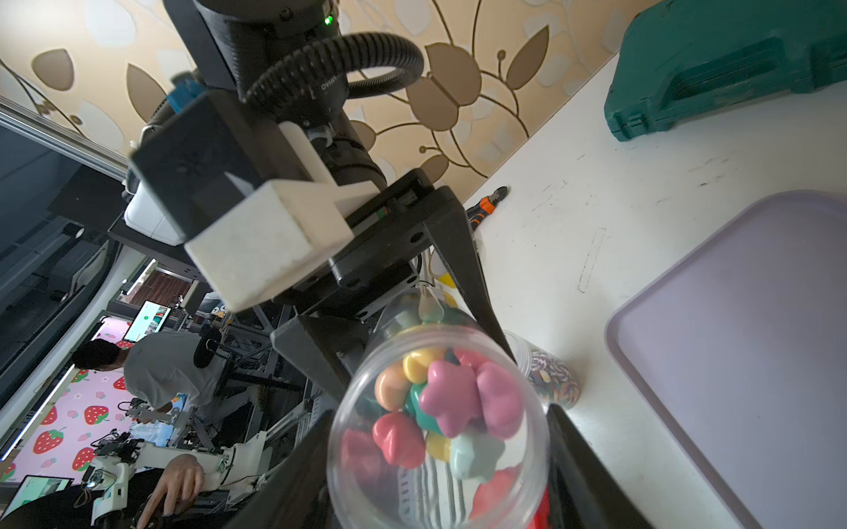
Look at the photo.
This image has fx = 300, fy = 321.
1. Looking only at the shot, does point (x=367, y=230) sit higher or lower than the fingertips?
Higher
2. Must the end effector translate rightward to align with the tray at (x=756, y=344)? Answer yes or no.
Yes
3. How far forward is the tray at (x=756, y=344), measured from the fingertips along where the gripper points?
Around 13.3 cm
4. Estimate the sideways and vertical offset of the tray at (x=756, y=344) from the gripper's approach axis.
27.3 cm to the right and 8.4 cm down
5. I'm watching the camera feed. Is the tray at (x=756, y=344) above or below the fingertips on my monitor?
Above
